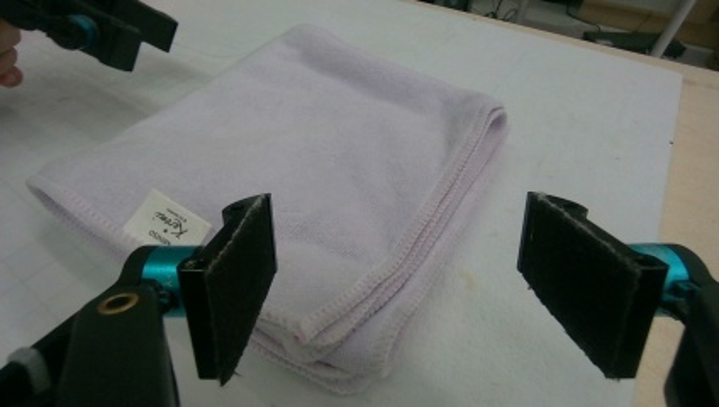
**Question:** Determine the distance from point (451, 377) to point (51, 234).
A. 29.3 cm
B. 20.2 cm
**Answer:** B

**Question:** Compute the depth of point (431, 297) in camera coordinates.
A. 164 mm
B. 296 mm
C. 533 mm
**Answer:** A

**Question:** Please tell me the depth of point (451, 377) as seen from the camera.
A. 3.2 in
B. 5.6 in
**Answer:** B

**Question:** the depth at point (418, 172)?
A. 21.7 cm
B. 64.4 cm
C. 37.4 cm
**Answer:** A

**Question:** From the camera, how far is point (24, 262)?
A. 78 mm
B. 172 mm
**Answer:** B

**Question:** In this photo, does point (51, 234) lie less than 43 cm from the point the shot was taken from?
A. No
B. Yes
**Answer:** B

